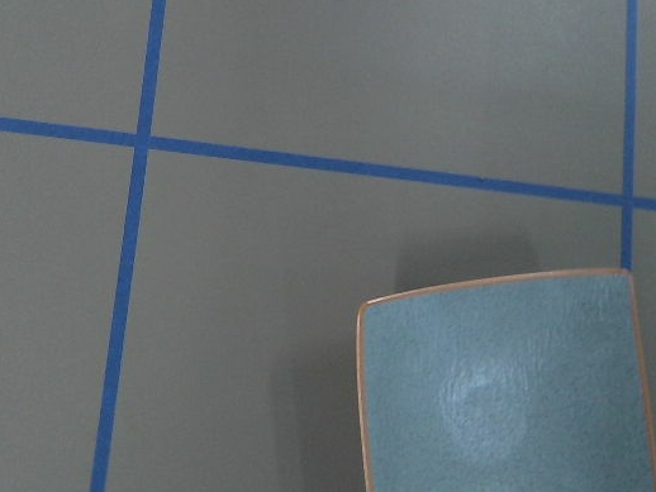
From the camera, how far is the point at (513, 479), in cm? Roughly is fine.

42 cm.

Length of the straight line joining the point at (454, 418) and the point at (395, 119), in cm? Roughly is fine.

23 cm.

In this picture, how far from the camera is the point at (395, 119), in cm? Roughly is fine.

47 cm.

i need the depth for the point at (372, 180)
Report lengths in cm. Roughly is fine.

47 cm.

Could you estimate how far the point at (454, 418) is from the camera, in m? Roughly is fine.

0.41 m.

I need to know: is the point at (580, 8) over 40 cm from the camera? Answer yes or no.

Yes.

